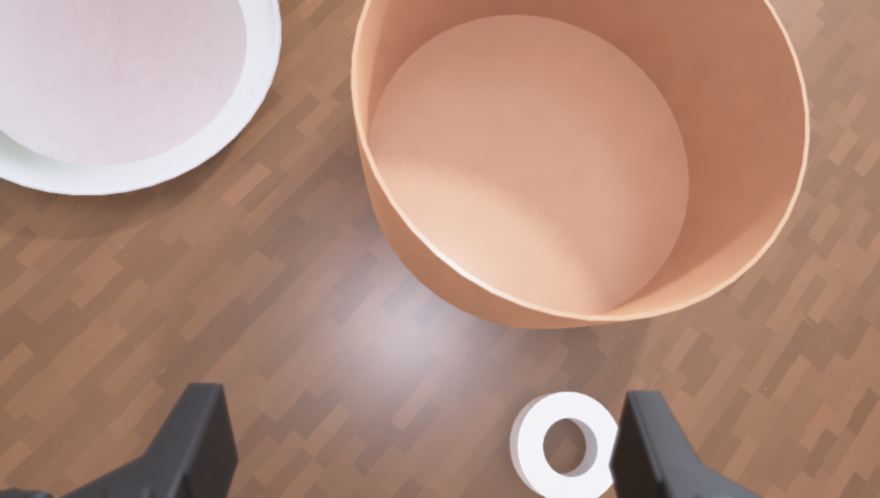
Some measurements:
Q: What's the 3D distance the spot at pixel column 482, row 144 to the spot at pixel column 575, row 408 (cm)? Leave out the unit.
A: 17
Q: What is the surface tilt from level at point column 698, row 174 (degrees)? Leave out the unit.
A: 84
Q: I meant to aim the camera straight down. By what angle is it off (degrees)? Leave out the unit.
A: 15
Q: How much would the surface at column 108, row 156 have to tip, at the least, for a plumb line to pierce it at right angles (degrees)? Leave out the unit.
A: 0
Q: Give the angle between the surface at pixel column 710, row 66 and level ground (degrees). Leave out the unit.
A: 85
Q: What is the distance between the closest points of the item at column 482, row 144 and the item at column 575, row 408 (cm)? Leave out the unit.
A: 4
